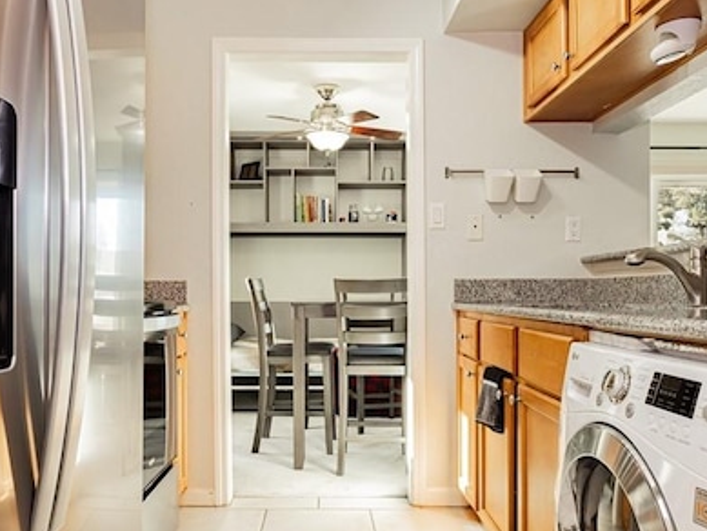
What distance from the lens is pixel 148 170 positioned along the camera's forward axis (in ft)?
9.67

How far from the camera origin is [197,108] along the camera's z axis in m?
3.00

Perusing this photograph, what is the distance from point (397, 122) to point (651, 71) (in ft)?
12.4

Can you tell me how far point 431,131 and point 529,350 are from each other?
1.42 metres

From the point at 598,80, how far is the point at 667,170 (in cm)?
77

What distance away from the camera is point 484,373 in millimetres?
2211

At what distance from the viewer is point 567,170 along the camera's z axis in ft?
9.65

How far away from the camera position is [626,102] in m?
2.61

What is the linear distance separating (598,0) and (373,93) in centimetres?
311

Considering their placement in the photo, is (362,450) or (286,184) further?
(286,184)

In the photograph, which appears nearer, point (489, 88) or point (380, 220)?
point (489, 88)

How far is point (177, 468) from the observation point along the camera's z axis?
2623 mm

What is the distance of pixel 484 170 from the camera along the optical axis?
116 inches

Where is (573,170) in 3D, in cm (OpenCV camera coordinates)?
(101, -43, 294)

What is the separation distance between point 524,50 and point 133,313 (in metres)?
2.27

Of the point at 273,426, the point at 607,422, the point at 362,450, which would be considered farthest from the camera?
the point at 273,426

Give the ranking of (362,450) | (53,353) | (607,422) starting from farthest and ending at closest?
(362,450) → (607,422) → (53,353)

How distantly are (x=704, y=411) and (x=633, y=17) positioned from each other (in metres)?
1.40

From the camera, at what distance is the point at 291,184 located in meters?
6.19

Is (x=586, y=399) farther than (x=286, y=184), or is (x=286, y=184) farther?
(x=286, y=184)

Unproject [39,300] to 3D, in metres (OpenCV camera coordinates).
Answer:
(-0.43, 0.05, 0.92)

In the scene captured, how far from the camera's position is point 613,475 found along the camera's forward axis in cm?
117

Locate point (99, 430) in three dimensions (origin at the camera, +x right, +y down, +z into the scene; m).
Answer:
(-0.45, 0.30, 1.17)
